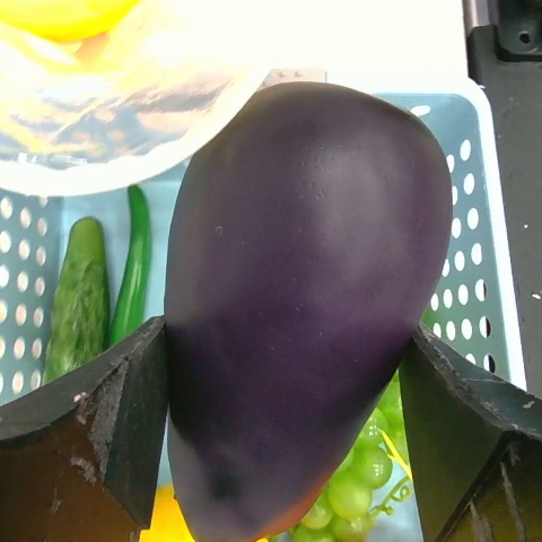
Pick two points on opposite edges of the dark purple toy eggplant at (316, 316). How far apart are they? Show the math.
Actual size ≈ 6.2 cm
Edge pixels: (165, 303), (417, 326)
Apparent size = √((417 - 165)² + (326 - 303)²) = 253 px
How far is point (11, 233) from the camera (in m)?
0.21
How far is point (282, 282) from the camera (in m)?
0.10
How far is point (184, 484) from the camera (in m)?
0.14
